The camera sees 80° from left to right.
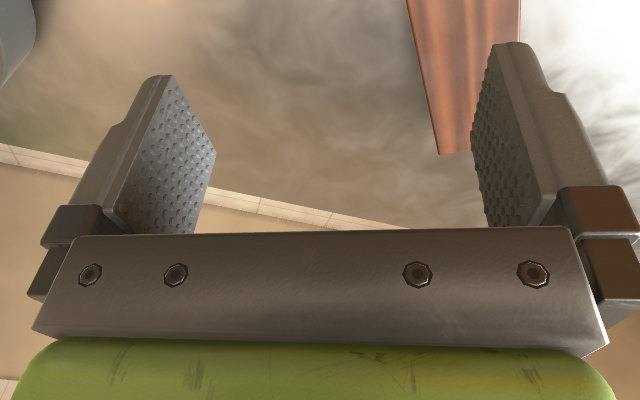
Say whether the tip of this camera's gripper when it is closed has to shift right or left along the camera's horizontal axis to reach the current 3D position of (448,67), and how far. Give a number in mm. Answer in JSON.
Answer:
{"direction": "right", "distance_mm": 81}

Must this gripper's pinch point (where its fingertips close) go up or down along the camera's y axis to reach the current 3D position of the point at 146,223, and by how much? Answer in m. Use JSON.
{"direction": "down", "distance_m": 0.038}

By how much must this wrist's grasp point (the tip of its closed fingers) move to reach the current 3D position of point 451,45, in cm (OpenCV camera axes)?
(7.8, -6.5, 10.7)

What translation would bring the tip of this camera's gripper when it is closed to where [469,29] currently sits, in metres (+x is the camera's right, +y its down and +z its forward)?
(0.086, -0.070, 0.098)

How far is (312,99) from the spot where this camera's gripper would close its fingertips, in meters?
0.222

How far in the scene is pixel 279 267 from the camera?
6.7 cm

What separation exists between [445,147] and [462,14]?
114 mm

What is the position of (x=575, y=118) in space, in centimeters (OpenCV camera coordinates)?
(5.7, -1.8, 8.5)

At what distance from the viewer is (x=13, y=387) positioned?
1441 mm

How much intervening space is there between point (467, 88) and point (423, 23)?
61mm

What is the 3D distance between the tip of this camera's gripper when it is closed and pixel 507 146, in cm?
5.7

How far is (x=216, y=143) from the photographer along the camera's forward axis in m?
0.399

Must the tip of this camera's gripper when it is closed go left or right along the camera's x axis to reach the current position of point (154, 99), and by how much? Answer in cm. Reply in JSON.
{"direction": "left", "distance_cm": 5.3}

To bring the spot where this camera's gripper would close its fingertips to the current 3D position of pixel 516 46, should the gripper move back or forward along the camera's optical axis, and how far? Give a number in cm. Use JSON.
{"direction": "back", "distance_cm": 2.7}

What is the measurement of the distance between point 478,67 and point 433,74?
0.028m

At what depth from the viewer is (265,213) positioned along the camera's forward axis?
214.0cm

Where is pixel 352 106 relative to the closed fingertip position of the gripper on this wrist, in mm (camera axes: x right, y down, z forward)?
(26, -54, 218)

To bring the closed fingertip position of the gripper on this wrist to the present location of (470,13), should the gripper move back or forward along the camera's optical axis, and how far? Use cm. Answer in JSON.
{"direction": "forward", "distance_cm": 9.0}

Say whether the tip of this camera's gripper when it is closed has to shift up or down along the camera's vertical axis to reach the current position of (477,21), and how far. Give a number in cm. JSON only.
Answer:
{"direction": "up", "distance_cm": 7.3}

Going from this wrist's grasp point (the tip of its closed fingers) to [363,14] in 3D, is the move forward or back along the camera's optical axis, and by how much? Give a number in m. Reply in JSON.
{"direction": "forward", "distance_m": 0.146}
